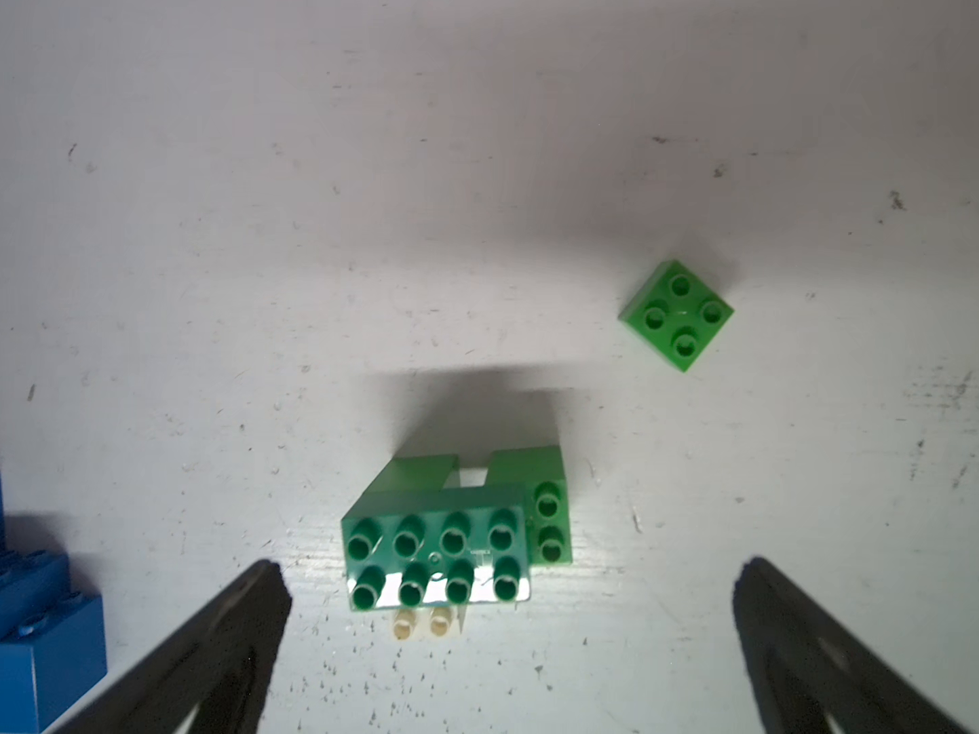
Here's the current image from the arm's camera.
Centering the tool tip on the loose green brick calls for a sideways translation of 2.6 inches to the right.
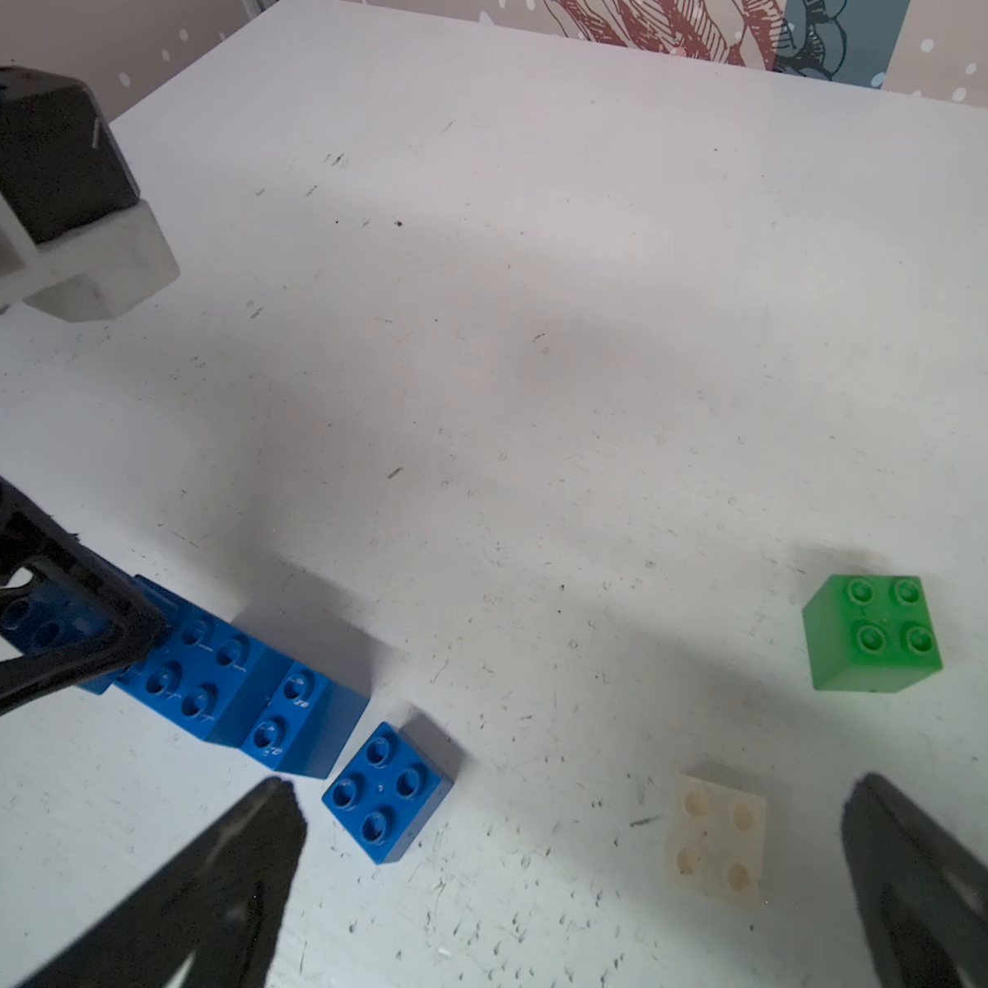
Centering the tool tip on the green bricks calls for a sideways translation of 4.1 inches to the right.
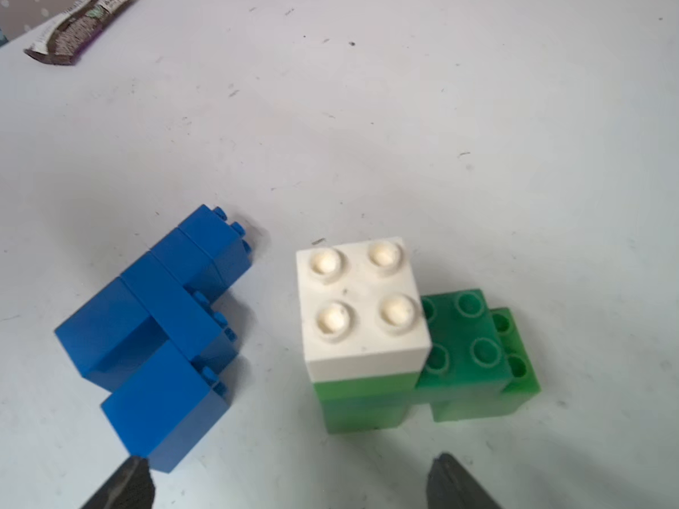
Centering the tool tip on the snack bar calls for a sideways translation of 8.4 inches to the left.
